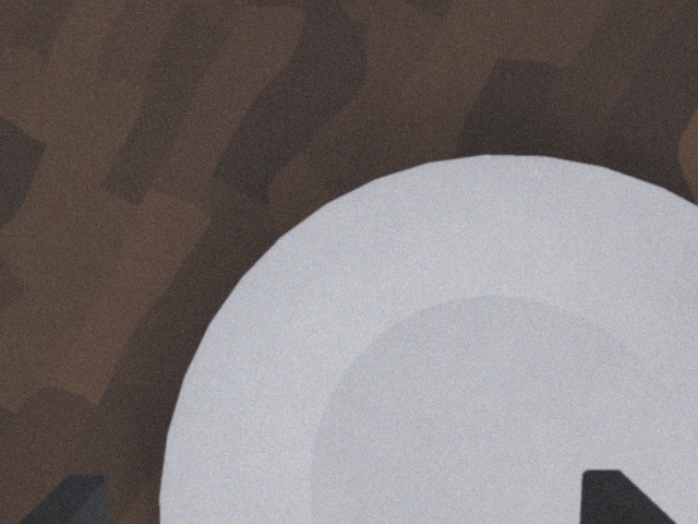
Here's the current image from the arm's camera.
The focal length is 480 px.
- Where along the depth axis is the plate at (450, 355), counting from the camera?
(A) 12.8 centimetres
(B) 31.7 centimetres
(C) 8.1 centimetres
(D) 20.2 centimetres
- (D)
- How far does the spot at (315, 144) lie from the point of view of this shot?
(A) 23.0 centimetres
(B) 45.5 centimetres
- (A)
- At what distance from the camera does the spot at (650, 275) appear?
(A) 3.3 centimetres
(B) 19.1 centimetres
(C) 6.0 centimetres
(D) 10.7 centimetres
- (B)
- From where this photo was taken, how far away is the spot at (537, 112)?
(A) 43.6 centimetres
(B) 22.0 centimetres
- (B)
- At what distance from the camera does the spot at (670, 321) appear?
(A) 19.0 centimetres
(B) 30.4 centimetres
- (A)
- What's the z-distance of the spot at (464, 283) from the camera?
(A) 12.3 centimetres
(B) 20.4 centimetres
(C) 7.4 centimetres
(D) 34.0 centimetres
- (B)
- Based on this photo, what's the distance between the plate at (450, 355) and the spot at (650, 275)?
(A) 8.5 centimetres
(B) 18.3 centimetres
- (A)
